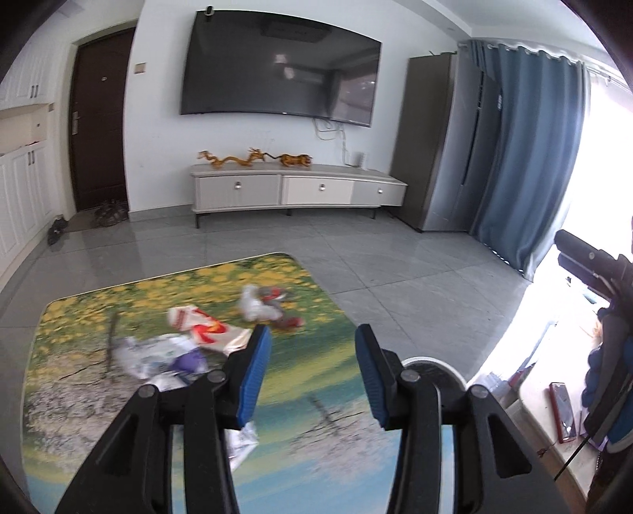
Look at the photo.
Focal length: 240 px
With the small foil scrap at pixel 243,443 set to zero depth, the long TV cabinet at pixel 297,190 sits at 1.54m.
The depth gap between the red-and-white wrapper at pixel 202,330 and the farther pixel 322,125 is 1.48m.
The Euclidean distance from the red-and-white wrapper at pixel 202,330 to the small foil scrap at pixel 243,443 measures 0.17m.
From the viewpoint of this photo, pixel 316,86 is 1.52m away.
The estimated distance from pixel 322,125 to the long TV cabinet at pixel 297,190 is 0.65m.
From the lens, pixel 359,80 is about 1.58m away.
When pixel 196,188 and pixel 509,361 are compared by distance to the camera, the closer is pixel 509,361.
